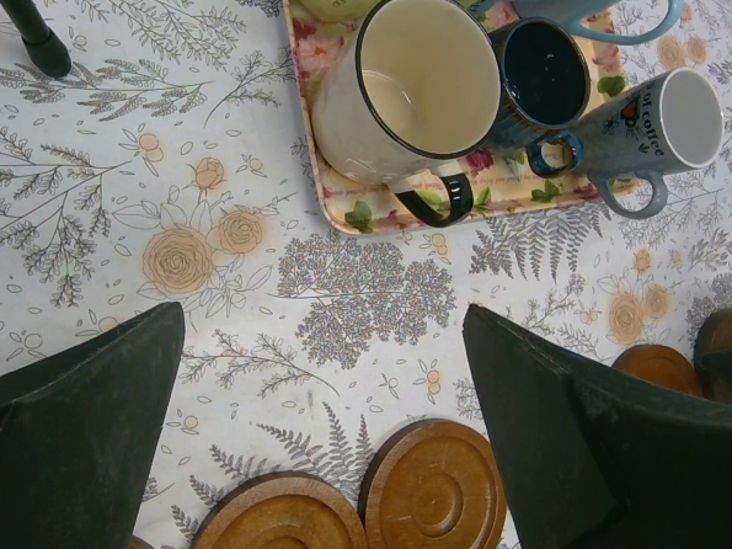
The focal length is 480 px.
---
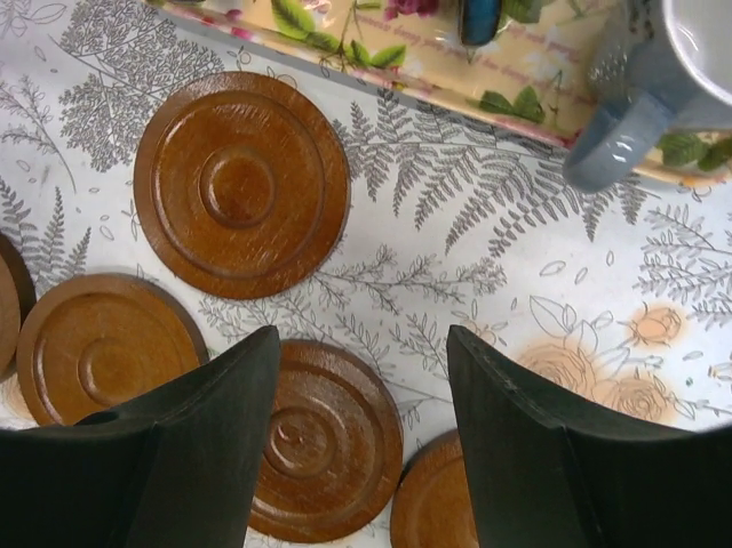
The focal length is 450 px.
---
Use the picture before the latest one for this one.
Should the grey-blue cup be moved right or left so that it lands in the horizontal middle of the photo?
left

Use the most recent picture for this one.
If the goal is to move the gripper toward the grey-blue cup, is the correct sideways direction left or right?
right

